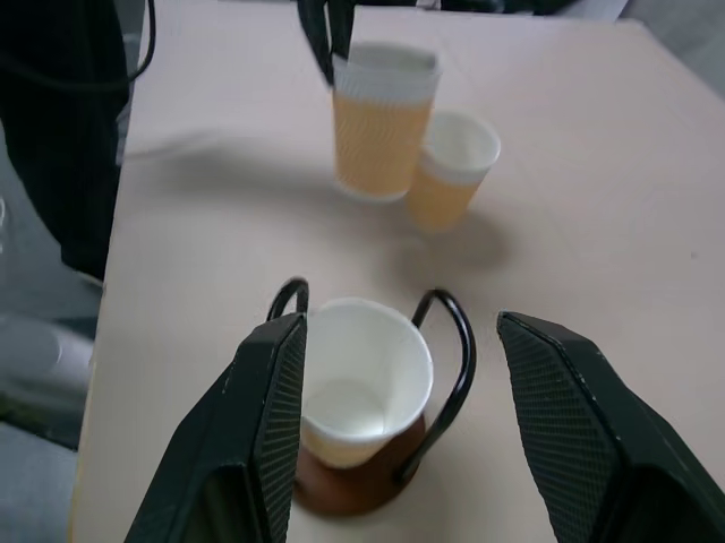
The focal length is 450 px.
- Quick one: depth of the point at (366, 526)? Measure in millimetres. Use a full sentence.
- From the look of it, the point at (366, 526) is 261 mm from the camera.
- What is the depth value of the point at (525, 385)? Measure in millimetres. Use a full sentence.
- The camera is separated from the point at (525, 385) by 91 mm.
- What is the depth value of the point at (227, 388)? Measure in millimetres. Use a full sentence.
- The distance between the lens and the point at (227, 388) is 70 mm.
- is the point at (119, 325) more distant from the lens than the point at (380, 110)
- Yes
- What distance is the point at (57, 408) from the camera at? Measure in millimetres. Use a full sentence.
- The distance between the lens and the point at (57, 408) is 451 mm.
